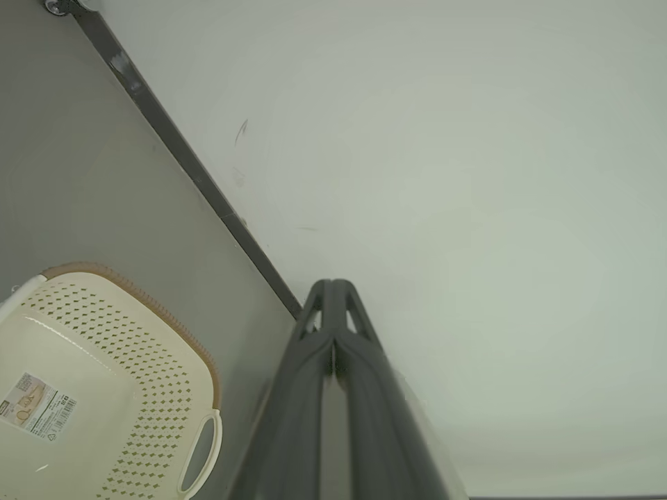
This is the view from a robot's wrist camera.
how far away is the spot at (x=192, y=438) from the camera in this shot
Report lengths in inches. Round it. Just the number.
19
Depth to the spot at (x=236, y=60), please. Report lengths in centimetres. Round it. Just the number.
67
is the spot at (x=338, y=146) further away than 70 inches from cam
no
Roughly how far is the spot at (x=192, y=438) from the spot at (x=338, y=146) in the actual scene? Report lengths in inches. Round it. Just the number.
24
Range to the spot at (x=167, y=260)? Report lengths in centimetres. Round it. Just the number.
71
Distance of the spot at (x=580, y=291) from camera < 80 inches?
yes
